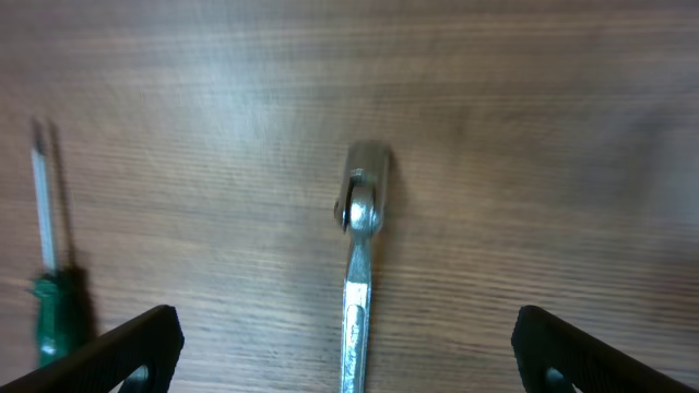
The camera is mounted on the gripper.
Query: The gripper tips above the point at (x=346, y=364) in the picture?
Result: Yes.
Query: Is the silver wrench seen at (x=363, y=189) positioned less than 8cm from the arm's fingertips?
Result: Yes
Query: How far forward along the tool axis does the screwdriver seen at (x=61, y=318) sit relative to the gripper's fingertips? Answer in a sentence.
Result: The approach depth from the fingertips to the screwdriver seen at (x=61, y=318) is about 4.3cm.
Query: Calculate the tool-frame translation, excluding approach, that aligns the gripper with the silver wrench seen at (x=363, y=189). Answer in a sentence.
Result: The in-plane displacement from the gripper axis to the silver wrench seen at (x=363, y=189) amounts to 0.5cm right and 2.4cm up.
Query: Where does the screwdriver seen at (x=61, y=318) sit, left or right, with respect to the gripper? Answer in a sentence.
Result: The lateral correction needed for the screwdriver seen at (x=61, y=318) is to the left.
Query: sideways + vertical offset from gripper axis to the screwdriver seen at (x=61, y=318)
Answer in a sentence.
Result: To center the screwdriver seen at (x=61, y=318) on the tool axis, the gripper moves 12.5cm left and 4.2cm down.
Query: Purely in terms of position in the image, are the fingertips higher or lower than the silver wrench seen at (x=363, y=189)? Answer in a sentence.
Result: The fingertips are lower in the image.
